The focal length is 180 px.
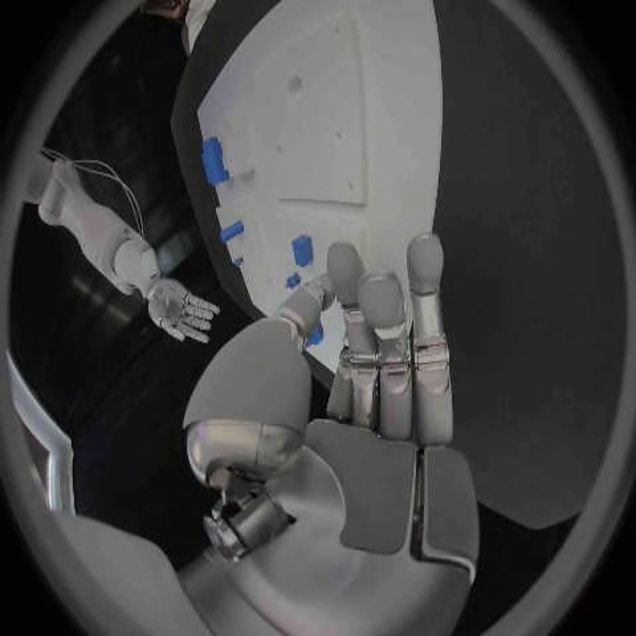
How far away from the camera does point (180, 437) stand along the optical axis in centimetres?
57.8

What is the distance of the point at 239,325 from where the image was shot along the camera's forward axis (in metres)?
0.970

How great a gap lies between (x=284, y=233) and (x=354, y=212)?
0.107m

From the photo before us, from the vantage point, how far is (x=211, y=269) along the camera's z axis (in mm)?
1155

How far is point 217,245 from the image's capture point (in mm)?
467

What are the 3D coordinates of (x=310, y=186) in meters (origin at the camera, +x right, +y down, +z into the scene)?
(-0.009, -0.095, 0.143)

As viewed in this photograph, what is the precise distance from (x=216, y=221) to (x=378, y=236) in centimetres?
41.9

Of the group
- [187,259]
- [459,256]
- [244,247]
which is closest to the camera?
[459,256]

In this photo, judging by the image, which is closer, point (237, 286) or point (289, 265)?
point (289, 265)

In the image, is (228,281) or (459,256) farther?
(228,281)

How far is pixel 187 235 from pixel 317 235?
1.222 m

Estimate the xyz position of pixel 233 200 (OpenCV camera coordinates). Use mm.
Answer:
(-150, -163, 261)

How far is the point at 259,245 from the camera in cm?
26.2

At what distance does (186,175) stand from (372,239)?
62.1cm

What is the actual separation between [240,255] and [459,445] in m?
0.454

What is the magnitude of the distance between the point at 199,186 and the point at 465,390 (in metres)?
0.621

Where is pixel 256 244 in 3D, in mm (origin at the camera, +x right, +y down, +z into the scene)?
(-101, -93, 259)

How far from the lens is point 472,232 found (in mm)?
87

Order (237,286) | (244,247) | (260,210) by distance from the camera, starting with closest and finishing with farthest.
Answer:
(260,210) < (244,247) < (237,286)

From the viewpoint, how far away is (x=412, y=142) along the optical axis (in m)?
0.084

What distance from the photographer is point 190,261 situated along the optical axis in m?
1.034

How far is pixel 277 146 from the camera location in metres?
0.143

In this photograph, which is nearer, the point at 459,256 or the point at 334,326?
the point at 459,256
